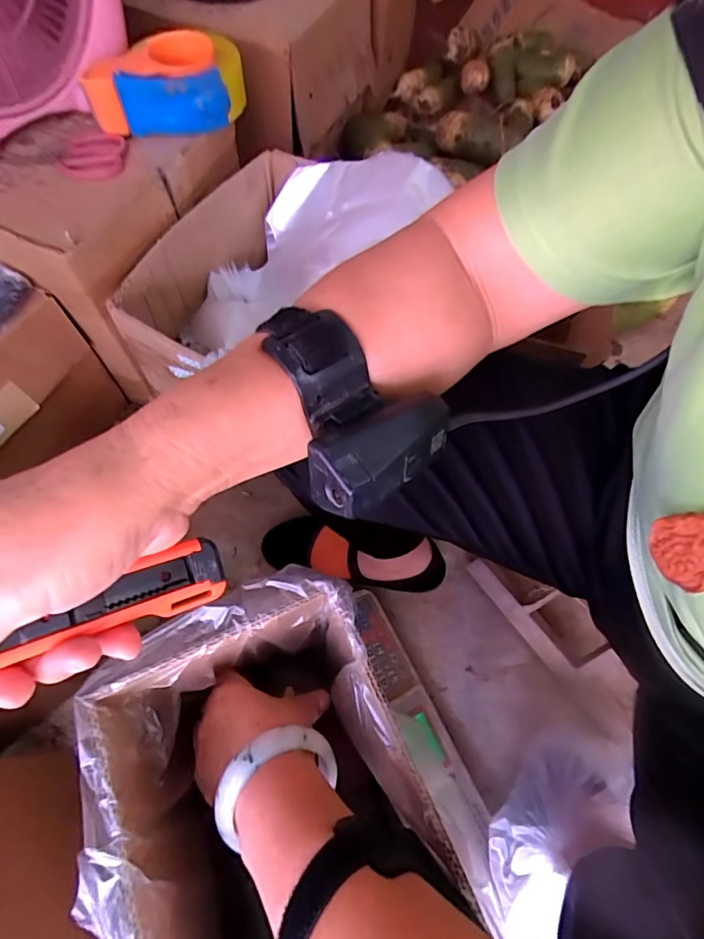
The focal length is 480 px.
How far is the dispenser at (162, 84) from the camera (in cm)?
56.9
